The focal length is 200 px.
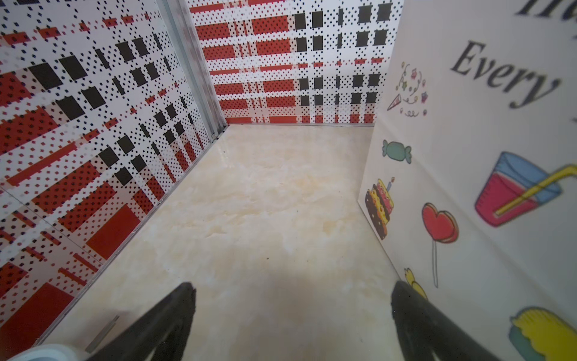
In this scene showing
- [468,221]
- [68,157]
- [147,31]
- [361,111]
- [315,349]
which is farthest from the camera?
[361,111]

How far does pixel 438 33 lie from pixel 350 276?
18.8cm

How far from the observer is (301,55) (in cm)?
39.5

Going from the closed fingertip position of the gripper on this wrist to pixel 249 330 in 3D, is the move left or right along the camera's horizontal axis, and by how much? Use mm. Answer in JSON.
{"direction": "left", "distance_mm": 37}

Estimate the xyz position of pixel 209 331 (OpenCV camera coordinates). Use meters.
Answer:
(-0.074, 0.125, 0.178)

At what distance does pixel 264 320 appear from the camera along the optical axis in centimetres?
18.0

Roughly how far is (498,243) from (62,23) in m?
0.438

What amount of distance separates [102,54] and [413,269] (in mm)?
438

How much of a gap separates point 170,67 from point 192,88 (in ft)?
0.185

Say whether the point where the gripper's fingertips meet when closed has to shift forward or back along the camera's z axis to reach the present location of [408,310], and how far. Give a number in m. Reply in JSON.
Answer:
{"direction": "back", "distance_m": 0.017}

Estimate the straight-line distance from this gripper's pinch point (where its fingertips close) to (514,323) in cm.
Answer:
10.5

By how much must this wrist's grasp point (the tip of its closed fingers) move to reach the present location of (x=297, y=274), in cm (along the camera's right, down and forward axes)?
(0.6, 4.0, 11.2)

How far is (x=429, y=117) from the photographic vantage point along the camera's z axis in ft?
0.410

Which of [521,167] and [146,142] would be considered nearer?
[521,167]

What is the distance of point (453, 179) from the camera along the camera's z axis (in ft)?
0.377

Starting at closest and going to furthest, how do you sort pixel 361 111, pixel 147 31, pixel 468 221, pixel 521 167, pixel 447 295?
pixel 521 167
pixel 468 221
pixel 447 295
pixel 147 31
pixel 361 111

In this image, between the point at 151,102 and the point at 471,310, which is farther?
the point at 151,102

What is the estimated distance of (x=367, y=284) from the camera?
0.193 m

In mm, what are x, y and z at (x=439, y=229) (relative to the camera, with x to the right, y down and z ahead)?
(93, 31, 130)

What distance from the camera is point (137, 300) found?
203mm

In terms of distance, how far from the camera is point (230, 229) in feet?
0.838

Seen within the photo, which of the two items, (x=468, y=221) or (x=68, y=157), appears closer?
(x=468, y=221)

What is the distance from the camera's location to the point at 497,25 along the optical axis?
8.4cm

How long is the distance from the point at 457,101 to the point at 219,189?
0.292 metres

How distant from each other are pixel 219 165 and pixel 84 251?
0.206 metres

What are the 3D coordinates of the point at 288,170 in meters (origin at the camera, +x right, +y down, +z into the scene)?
(-0.007, -0.012, 0.329)

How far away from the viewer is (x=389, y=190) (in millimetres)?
182
